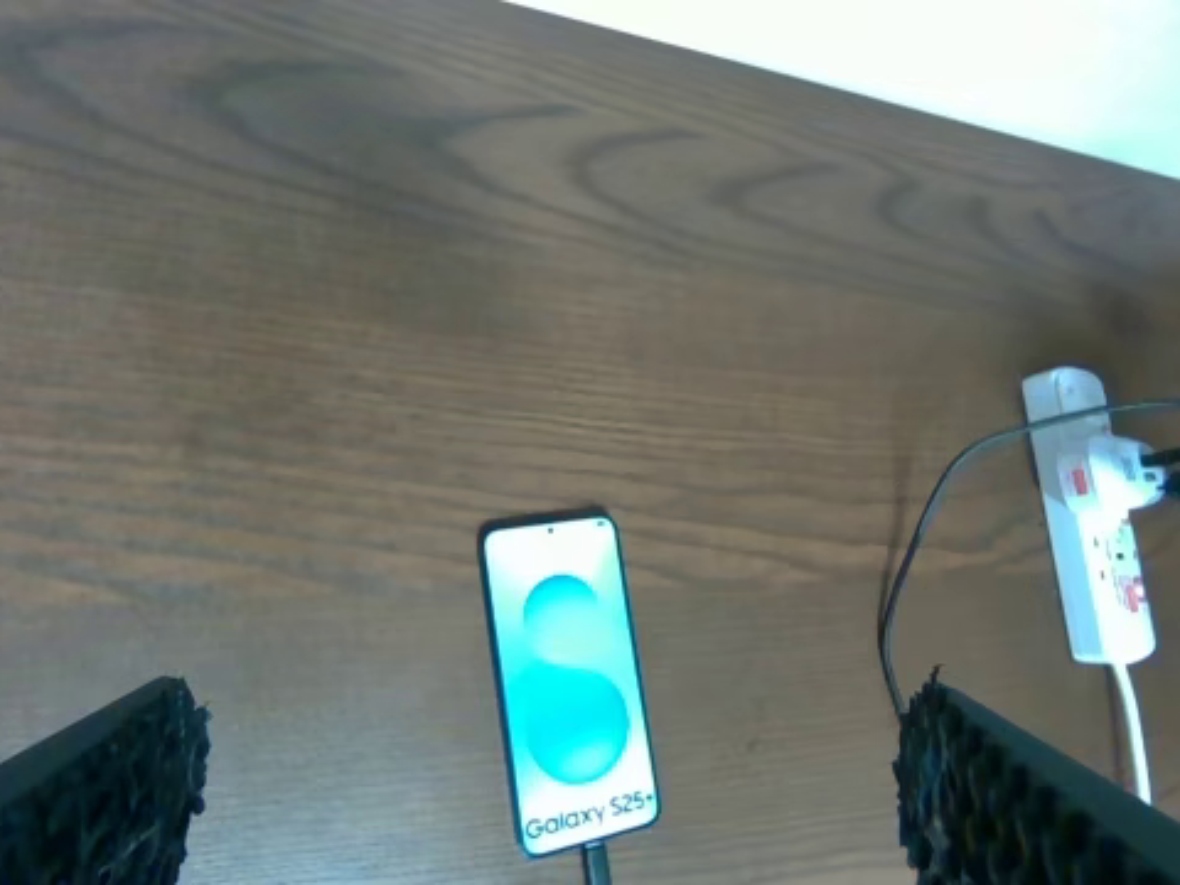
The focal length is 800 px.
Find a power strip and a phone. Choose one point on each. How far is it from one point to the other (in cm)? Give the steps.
Power strip: pixel (1107, 615), depth: about 53.2 cm
Phone: pixel (561, 630), depth: about 40.2 cm
Difference in the image plane: about 36.8 cm
Depth difference = 53.2 - 40.2 = 13.0 cm
Total distance = sqrt(difference in the image plane^2 + depth difference^2) = sqrt(36.8^2 + 13.0^2) = 39.0 cm
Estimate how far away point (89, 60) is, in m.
0.381
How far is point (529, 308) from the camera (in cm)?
44.4
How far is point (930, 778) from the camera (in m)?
0.088
